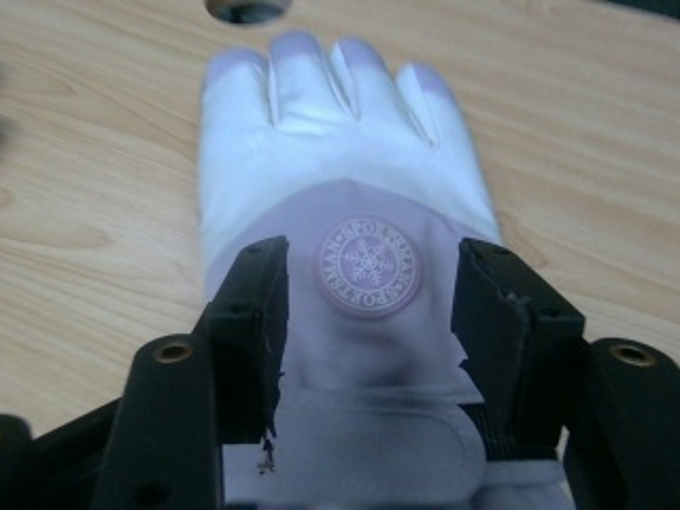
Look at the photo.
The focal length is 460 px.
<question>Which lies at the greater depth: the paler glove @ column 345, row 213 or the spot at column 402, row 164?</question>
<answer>The spot at column 402, row 164</answer>
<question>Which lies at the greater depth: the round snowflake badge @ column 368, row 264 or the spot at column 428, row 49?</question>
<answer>The spot at column 428, row 49</answer>
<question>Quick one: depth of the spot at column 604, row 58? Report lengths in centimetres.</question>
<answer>25.2 centimetres</answer>
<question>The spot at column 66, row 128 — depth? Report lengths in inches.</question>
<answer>8.2 inches</answer>
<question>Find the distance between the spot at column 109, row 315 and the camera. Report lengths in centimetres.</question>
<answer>16.7 centimetres</answer>
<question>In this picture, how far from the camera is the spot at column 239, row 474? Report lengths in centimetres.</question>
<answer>8.7 centimetres</answer>
